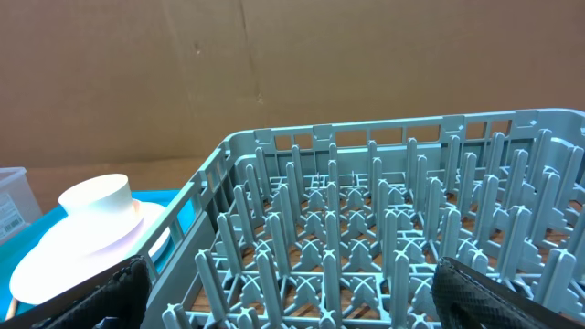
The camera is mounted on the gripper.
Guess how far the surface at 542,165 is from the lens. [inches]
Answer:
14.3 in
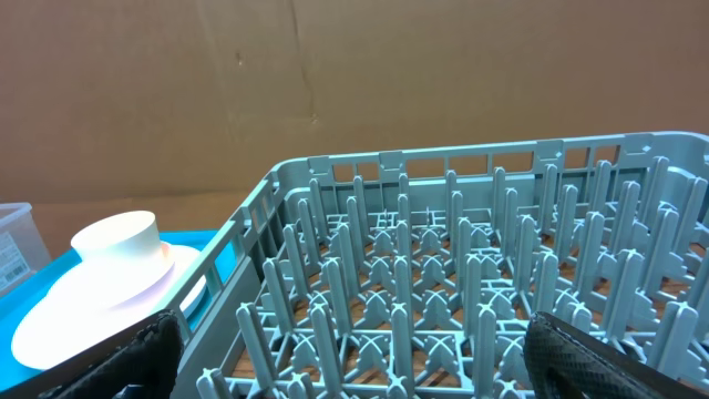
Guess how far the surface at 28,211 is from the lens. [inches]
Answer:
17.6 in
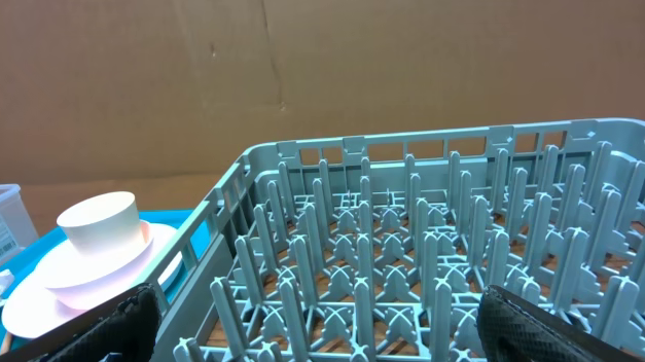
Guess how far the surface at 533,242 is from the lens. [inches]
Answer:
12.0 in
